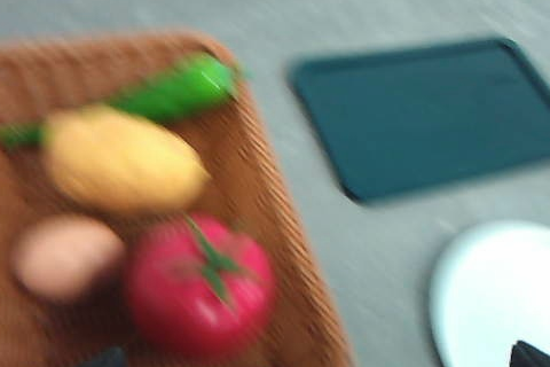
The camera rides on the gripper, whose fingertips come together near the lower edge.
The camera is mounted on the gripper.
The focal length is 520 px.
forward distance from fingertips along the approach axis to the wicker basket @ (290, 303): 18.2 cm.
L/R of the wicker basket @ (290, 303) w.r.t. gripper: Left.
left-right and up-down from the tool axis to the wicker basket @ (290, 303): 2.0 cm to the left, 8.3 cm down.
